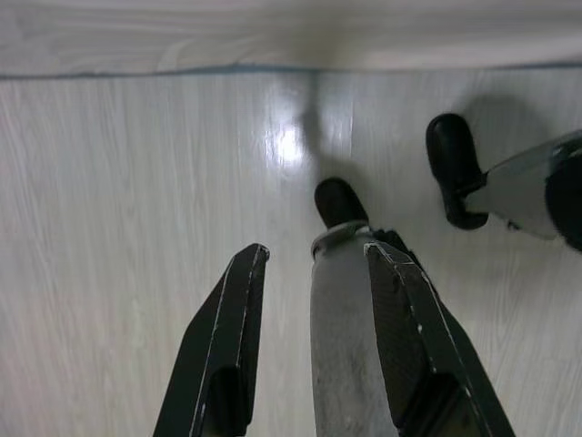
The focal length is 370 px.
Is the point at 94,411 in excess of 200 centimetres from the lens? No.
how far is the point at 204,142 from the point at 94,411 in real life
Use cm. 62.3 centimetres.
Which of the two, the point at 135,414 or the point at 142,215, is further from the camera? The point at 135,414.
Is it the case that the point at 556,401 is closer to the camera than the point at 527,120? No.
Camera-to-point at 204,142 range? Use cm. 64.0 centimetres.
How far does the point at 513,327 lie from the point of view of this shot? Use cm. 69.4 centimetres.
